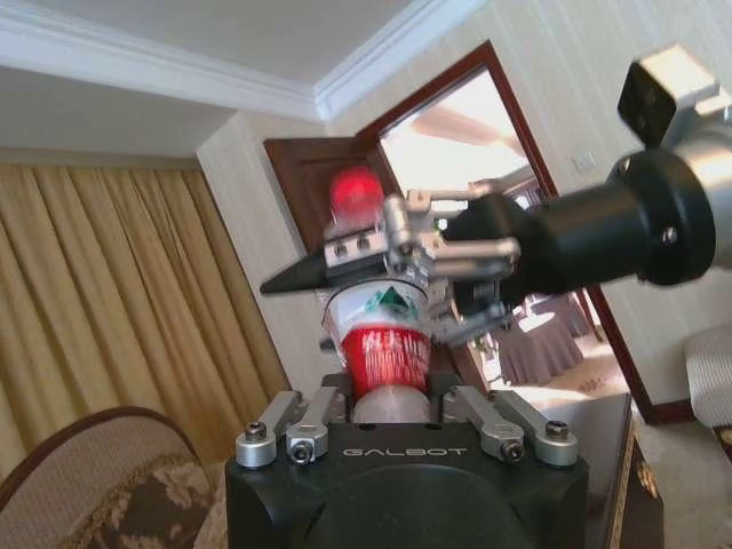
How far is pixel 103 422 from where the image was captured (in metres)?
1.586

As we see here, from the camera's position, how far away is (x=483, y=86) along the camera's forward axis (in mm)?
2409

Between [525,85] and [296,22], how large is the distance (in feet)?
3.872

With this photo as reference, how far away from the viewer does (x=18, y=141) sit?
194.1 centimetres

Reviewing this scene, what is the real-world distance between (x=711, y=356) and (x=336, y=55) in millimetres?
2411

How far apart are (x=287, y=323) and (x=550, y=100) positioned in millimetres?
1743

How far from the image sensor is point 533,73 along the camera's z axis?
2.217 meters

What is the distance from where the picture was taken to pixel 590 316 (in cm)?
230.9

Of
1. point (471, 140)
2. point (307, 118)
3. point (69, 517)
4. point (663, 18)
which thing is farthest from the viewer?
point (307, 118)

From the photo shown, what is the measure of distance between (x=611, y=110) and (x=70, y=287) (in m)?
2.704

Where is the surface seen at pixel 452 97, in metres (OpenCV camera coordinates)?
(0.473, -1.028, 2.526)

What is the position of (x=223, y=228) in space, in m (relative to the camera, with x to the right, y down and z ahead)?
(-0.977, -0.354, 3.044)

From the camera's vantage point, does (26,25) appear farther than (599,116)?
No

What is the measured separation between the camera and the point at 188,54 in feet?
7.023

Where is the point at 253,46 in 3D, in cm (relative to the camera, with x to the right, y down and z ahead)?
(-58.3, -119.0, 227.5)

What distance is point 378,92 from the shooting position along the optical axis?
2724mm

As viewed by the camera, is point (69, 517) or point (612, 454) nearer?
point (612, 454)

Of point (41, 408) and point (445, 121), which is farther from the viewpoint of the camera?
point (445, 121)

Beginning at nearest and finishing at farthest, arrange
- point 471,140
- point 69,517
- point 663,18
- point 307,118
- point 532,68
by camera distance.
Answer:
1. point 69,517
2. point 663,18
3. point 532,68
4. point 471,140
5. point 307,118

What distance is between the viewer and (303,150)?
2.366 metres

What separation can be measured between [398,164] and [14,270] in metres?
2.086

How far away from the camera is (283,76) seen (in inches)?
104.23

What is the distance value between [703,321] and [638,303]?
10.27 inches
